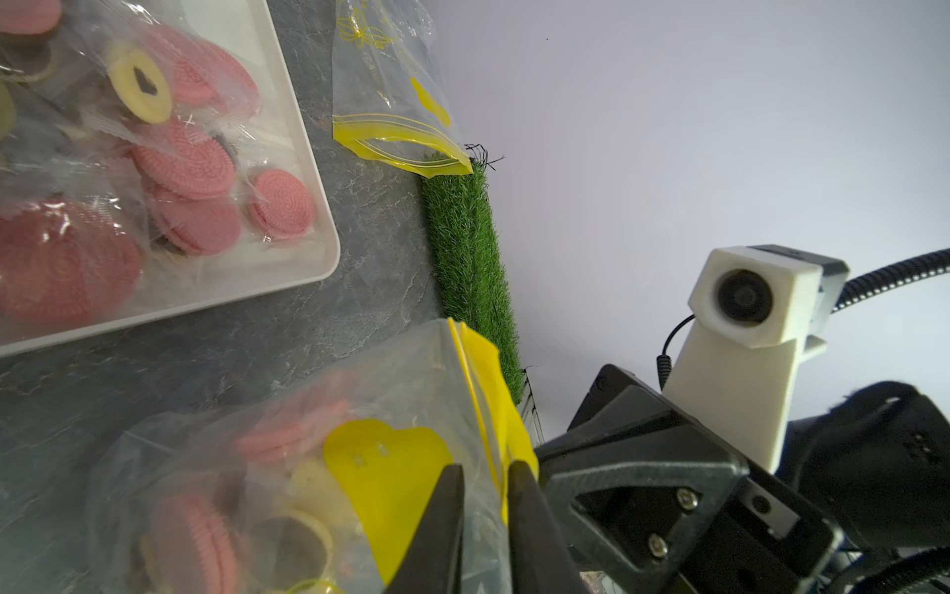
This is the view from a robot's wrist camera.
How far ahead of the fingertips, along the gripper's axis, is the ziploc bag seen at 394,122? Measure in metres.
0.302 metres

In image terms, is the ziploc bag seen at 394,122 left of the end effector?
yes

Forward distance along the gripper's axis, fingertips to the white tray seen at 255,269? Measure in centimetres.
13.6 centimetres

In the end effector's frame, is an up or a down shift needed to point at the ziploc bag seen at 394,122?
up

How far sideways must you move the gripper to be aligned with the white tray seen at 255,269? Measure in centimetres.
left by 14.4 centimetres

